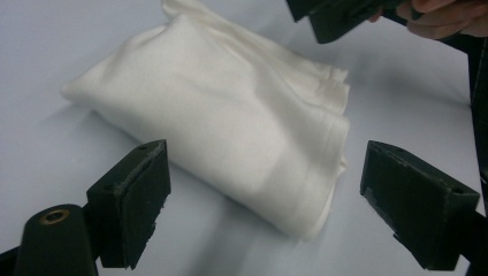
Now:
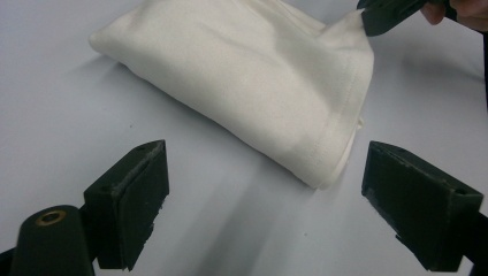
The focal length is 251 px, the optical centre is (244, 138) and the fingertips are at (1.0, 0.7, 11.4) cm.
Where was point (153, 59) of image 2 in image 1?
[126, 113]
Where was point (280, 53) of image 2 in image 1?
[259, 99]
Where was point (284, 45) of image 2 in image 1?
[263, 91]
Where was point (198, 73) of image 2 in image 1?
[173, 127]
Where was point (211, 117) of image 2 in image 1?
[189, 170]
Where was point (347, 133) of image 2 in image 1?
[326, 187]
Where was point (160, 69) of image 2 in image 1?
[134, 122]
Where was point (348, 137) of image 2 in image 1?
[327, 190]
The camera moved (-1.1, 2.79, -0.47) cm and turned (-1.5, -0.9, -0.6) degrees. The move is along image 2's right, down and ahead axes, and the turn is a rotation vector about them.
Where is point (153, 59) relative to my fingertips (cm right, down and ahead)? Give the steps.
Match in image 1: (126, 113)
Lens distortion: small
With the camera's turn undone = (126, 113) rotated by (1.5, 0.9, 0.6) degrees = (131, 105)
Disparity in y = 105 - 59 = 46 px
Pixels from centre = 105 - 138 = -33 px
Depth = (focal length × move down - pixels from centre × move ahead) / disparity = (251 × 2.79 - (-33) × (-0.47)) / 46 = (700.29 - 15.51) / 46 = 684.78 / 46 = 14.9 cm
Right of the camera = (x - centre x) × depth / focal length = (153 - 244) × 14.9 / 251 = -5.4 cm
Down from the camera = (y - centre y) × depth / focal length = (59 - 138) × 14.9 / 251 = -4.7 cm
From the fingertips = (right, down, depth) - fingertips = (-5.4, -4.7, 14.9) - (1.0, 0.7, 11.4) = (-6.4, -5.4, 3.5) cm
Between the fingers? no
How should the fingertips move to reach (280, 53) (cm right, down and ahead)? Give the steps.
Match in image 1: (259, 99)
Lens distortion: small
With the camera's turn undone = (259, 99) rotated by (1.5, 0.9, 0.6) degrees = (263, 92)
Disparity in y = 92 - 53 = 39 px
Pixels from centre = 92 - 138 = -46 px
Depth = (focal length × move down - pixels from centre × move ahead) / disparity = (251 × 2.79 - (-46) × (-0.47)) / 39 = (700.29 - 21.62) / 39 = 678.67 / 39 = 17.4 cm
Right of the camera = (x - centre x) × depth / focal length = (280 - 244) × 17.4 / 251 = 2.5 cm
Down from the camera = (y - centre y) × depth / focal length = (53 - 138) × 17.4 / 251 = -5.9 cm
From the fingertips = (right, down, depth) - fingertips = (2.5, -5.9, 17.4) - (1.0, 0.7, 11.4) = (1.5, -6.6, 6.0) cm
Between the fingers? no
